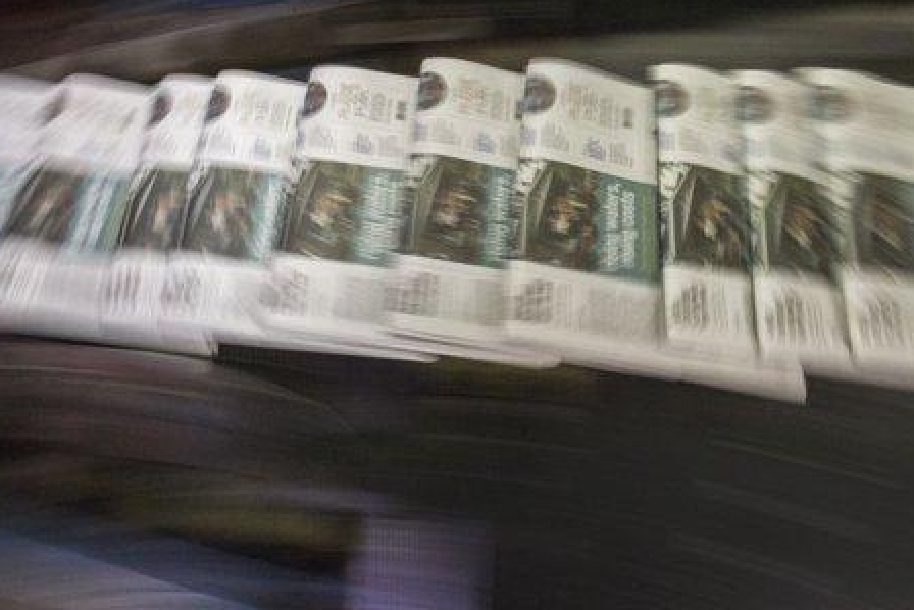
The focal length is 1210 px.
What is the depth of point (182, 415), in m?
1.282
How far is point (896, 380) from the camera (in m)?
1.220
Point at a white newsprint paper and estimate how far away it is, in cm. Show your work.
Position in the image: (706, 235)
Endpoints: (682, 64), (731, 386)
Apparent span = √((731 − 682)² + (386 − 64)²) = 326 px
Actual span ≈ 35.0 cm
Distance from the camera = focal length × actual span ÷ apparent span = 1210 × 35.0 ÷ 326 = 129.9 cm
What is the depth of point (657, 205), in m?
1.324
